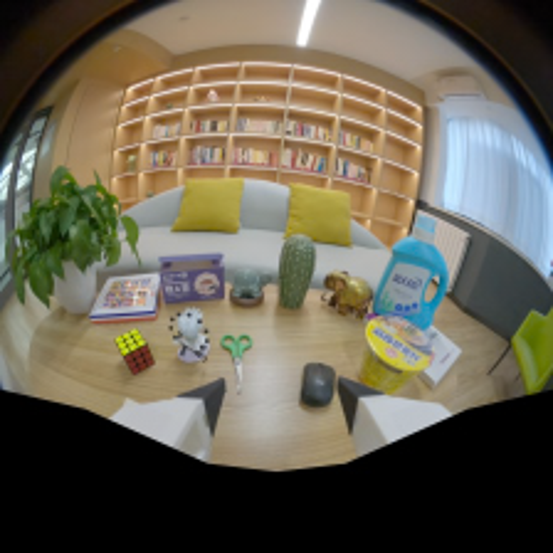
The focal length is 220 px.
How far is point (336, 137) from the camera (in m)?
1.937
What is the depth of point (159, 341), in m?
0.403
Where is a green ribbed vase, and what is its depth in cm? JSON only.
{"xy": [297, 270], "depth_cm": 50.2}
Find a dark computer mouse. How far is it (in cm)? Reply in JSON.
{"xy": [317, 383], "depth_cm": 33.0}
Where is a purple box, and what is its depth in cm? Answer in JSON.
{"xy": [191, 277], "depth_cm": 50.8}
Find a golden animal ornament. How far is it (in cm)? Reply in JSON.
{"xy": [346, 292], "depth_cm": 53.5}
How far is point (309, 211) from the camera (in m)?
1.266
